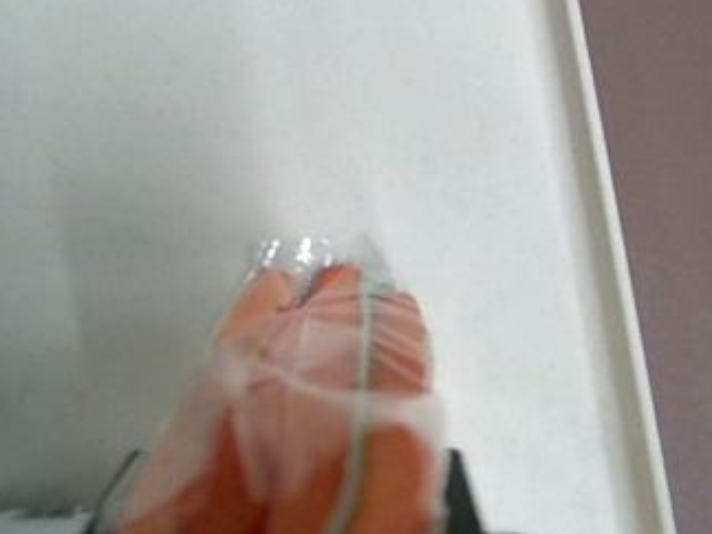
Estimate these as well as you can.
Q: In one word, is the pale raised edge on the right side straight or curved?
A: Straight
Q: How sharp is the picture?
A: The picture is rather blurry and low in detail.
Q: Point (479, 56) to the spot at (294, 468), how far? Measure in inches. Just the number.
A: 5.6
Q: How far away from the viewer does the spot at (294, 468) sit? Measure in inches. Just the number.
A: 4.6
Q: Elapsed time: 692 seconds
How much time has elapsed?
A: The elapsed time is 692 seconds.
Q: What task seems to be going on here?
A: Handling a clear plastic package
